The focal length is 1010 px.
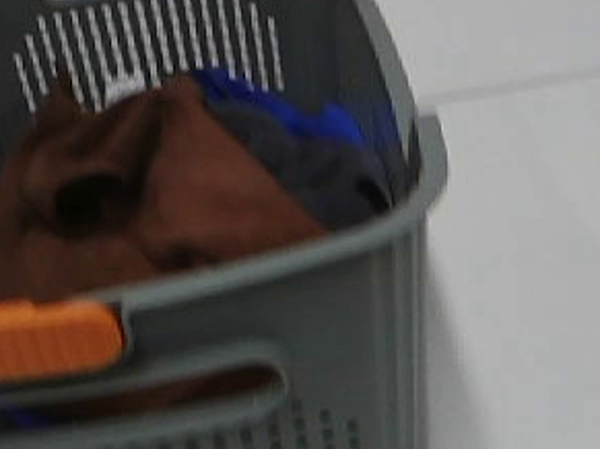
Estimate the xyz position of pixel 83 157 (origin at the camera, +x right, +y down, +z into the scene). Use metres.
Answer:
(-0.113, -0.035, 0.537)

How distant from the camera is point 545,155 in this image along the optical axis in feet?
2.282

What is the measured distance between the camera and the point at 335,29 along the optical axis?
622 mm

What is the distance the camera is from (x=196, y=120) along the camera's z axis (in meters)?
0.515

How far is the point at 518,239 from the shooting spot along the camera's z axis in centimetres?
62.9

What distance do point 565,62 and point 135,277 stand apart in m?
0.454

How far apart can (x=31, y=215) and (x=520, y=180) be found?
1.085 ft

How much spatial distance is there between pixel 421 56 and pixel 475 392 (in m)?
0.361

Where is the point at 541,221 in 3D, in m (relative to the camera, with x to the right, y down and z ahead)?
(0.153, -0.002, 0.641)

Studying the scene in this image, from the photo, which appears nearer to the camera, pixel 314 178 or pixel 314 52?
pixel 314 178

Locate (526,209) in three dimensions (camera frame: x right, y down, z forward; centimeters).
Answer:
(14.7, -1.0, 65.4)

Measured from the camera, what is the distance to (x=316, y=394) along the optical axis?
38.0 cm

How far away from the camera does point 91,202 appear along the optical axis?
0.499m

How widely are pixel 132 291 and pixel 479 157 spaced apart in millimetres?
418

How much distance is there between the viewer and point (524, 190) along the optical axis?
667 millimetres

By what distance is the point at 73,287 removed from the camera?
471 millimetres

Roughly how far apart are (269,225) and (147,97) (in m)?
0.113

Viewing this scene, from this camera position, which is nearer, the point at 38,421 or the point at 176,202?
the point at 38,421

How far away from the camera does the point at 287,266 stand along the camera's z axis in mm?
333

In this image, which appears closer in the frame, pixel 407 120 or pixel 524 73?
pixel 407 120

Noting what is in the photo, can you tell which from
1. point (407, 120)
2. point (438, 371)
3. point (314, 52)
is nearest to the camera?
point (407, 120)

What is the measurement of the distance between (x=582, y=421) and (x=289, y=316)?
231 millimetres

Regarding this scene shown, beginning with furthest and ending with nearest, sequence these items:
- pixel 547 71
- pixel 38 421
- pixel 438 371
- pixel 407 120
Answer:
pixel 547 71
pixel 438 371
pixel 407 120
pixel 38 421
